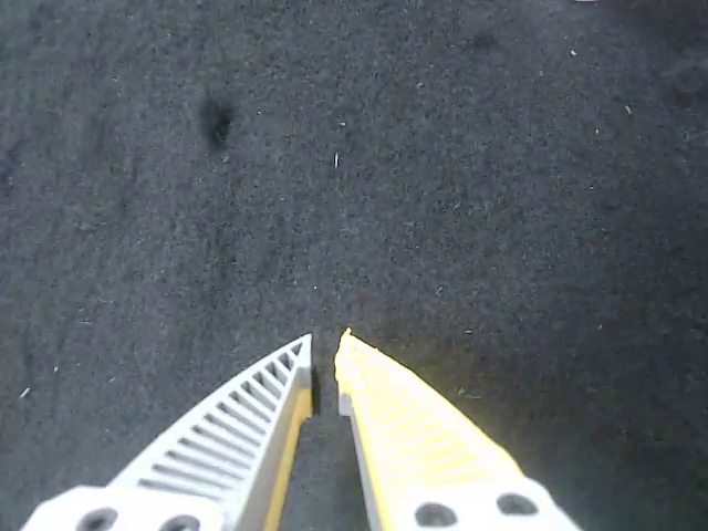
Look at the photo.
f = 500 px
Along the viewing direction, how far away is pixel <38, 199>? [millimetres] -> I'd estimate 182mm.
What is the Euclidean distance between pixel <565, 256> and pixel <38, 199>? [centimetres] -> ~18.0cm
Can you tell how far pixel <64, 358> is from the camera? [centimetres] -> The camera is 16.4cm from pixel <64, 358>.
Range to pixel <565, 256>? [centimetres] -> 15.0cm, roughly.
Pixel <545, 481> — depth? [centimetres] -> It's roughly 13.5cm from the lens.
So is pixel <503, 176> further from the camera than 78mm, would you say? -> Yes.
